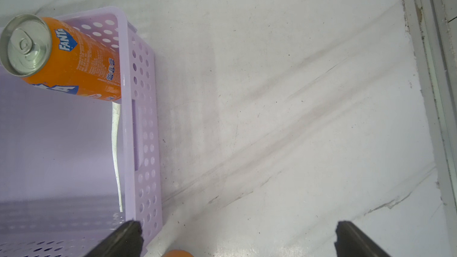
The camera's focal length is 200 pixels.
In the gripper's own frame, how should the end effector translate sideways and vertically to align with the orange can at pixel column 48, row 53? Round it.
17cm left; 5cm up
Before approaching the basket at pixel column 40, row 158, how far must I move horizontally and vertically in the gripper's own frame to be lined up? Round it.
30cm left; 10cm down
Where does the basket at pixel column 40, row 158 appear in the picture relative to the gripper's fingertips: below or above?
above
